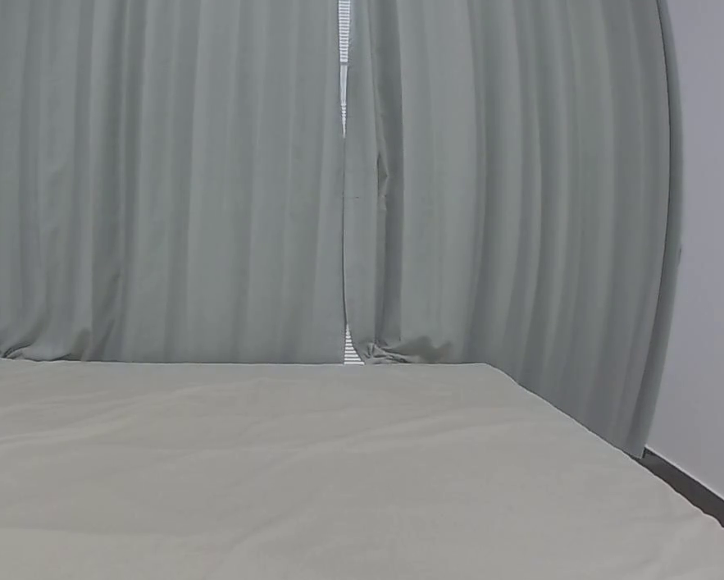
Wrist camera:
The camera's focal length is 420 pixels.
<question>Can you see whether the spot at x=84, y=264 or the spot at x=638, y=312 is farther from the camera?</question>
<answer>spot at x=638, y=312</answer>
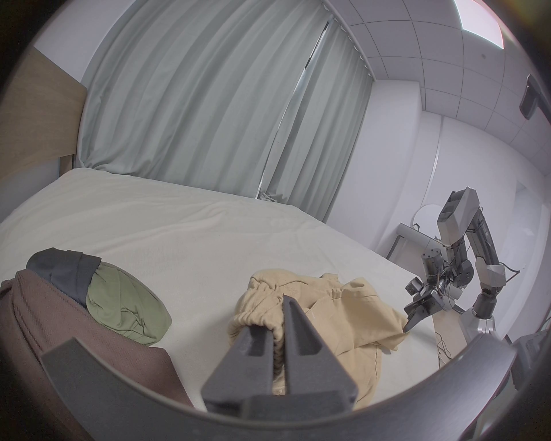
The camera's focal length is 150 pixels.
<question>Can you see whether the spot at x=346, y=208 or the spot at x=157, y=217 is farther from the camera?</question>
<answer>spot at x=346, y=208</answer>
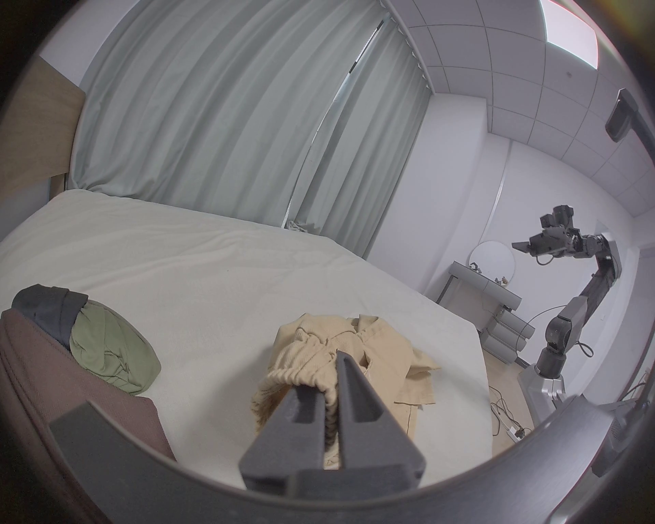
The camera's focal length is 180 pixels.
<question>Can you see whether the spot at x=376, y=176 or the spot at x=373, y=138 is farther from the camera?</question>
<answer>spot at x=376, y=176</answer>
